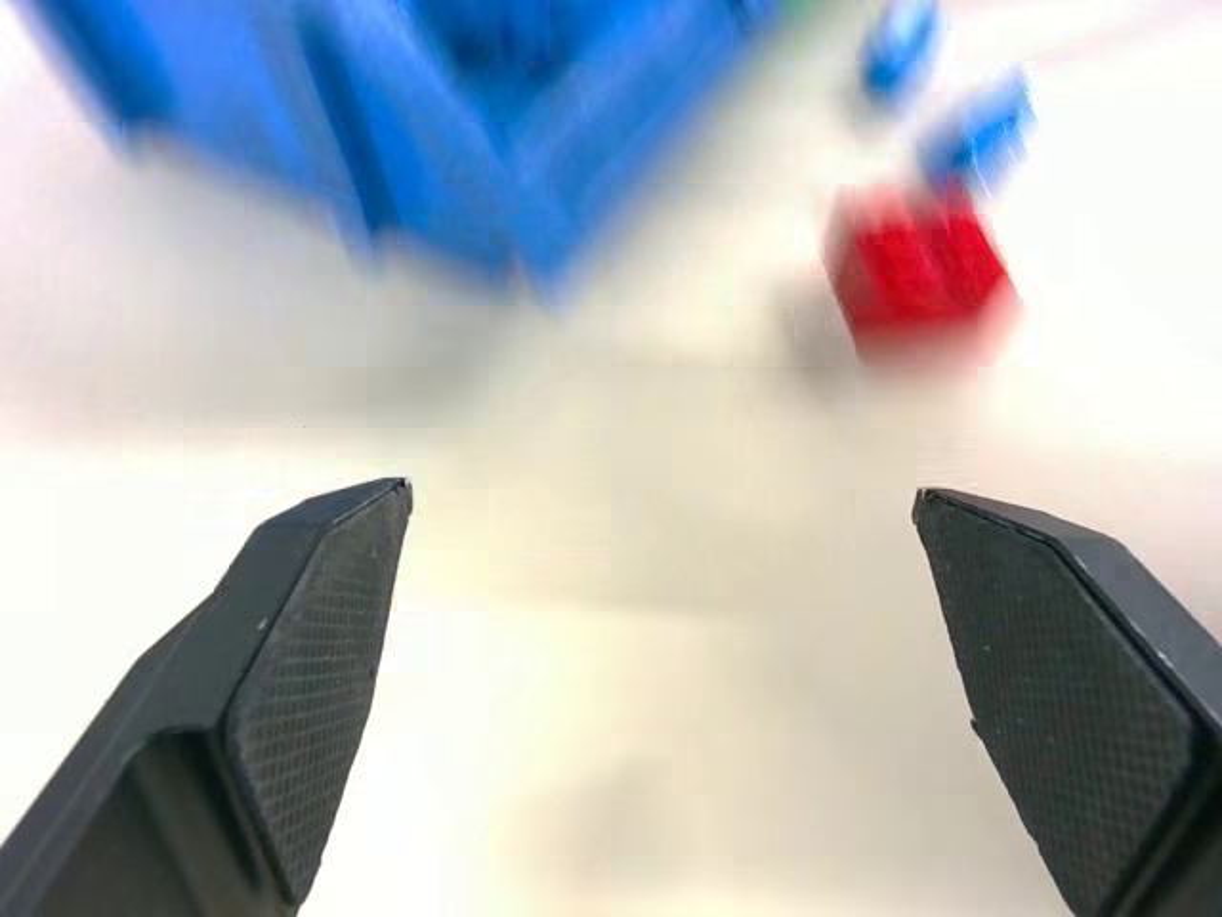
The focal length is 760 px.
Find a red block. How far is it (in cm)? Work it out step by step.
Position in the image: (913, 268)
Edges: (830, 278), (991, 246)
Apparent size = √((991 − 830)² + (278 − 246)²) = 164 px
Actual size ≈ 3.7 cm
Depth = focal length × actual size / apparent size = 760 × 3.7 / 164 = 17.1 cm
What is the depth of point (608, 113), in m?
0.164
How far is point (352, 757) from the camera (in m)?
0.081
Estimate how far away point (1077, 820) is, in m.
0.069
